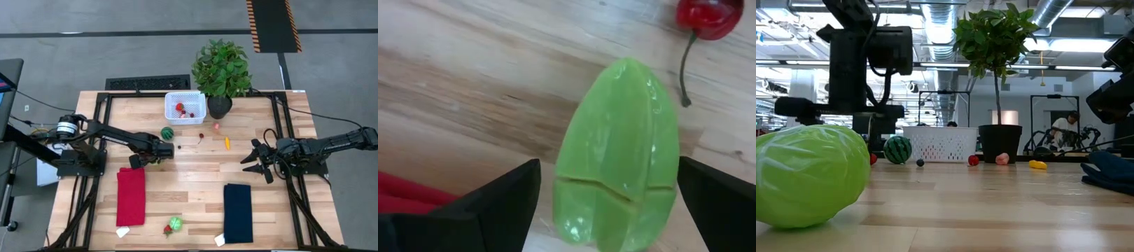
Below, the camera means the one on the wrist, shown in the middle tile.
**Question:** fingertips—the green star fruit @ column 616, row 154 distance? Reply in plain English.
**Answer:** From the end effector fingertips to the green star fruit @ column 616, row 154 it is 2.9 cm.

